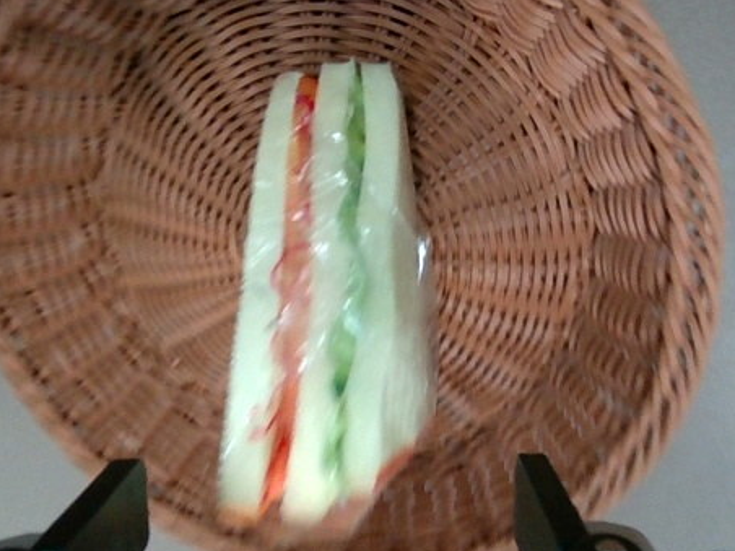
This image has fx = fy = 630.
> Could you estimate how far the surface at <421, 26> is from the camera? In millimeters, please.
228 millimetres from the camera.
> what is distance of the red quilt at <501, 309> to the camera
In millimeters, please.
The camera can't see the red quilt from here.
> Report the depth value at the basket at <576, 168>. In millimeters, please.
231 millimetres.
